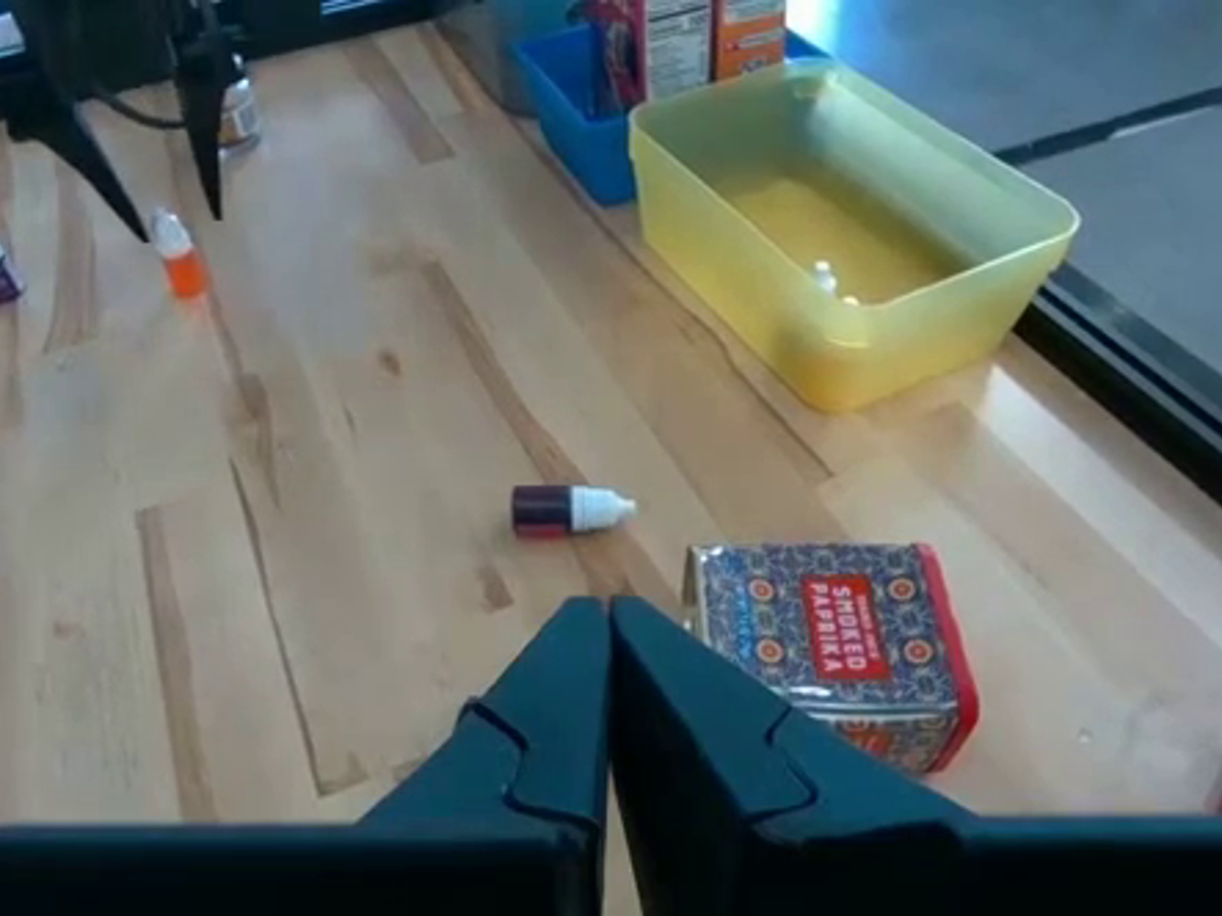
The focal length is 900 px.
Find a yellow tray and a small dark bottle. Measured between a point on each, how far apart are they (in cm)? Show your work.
Yellow tray: pixel (848, 224), depth ~ 48.3 cm
Small dark bottle: pixel (569, 509), depth ~ 35.2 cm
Offset across the image ~ 21.7 cm
Depth offset = 48.3 - 35.2 = 13.1 cm
Distance = sqrt(offset across the image**2 + depth offset**2) = sqrt(21.7**2 + 13.1**2) = 25.3 cm
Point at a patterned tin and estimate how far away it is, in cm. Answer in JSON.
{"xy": [831, 641], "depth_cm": 27.6}
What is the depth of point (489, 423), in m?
0.406
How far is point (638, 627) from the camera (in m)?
0.095
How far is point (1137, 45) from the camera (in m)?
2.278
